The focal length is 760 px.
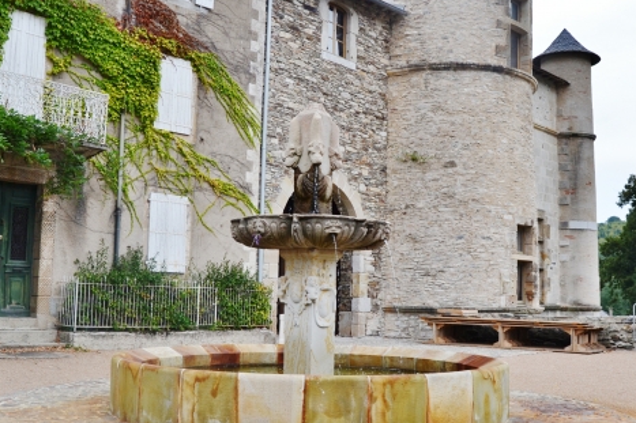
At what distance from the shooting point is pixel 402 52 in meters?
18.4

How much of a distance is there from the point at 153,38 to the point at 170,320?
5192 mm

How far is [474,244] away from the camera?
17.4 meters

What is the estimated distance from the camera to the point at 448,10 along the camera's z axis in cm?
1818

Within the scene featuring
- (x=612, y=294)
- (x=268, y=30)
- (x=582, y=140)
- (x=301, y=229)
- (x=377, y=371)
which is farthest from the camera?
(x=612, y=294)

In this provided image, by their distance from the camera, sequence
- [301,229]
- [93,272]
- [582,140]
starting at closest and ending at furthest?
1. [301,229]
2. [93,272]
3. [582,140]

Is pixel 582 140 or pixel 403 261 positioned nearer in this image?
pixel 403 261

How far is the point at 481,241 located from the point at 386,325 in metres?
2.96

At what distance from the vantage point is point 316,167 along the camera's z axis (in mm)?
6320

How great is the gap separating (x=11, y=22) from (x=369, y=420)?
32.5 feet

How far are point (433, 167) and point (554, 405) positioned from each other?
11306mm

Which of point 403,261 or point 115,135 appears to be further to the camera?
point 403,261

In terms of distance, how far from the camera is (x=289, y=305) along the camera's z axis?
6.41m

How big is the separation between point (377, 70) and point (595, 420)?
43.5 ft

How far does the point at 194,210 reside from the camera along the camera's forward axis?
14.3 meters

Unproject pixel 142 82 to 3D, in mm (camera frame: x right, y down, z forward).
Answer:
(-3181, -2343, 13675)

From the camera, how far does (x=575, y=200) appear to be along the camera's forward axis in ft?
75.1

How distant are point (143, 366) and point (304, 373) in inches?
60.0

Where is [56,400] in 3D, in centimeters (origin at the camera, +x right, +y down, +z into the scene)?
(-223, 162, 649)

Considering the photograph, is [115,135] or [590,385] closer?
[590,385]

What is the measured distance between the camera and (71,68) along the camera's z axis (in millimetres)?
12861

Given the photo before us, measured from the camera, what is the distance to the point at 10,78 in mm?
11795

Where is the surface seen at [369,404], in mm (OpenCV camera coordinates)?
(337, 1260, 4957)
